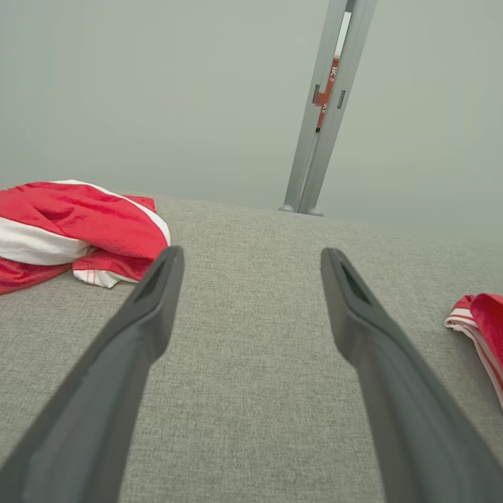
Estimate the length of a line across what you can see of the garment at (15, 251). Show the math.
Physical span ≈ 8.2 cm
Opposite edges: (12, 187), (18, 289)
Span in pixels = sqrt((18 - 12)^2 + (289 - 187)^2) = 102 px
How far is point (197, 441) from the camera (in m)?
0.19
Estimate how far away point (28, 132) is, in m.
0.69
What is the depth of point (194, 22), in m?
0.60
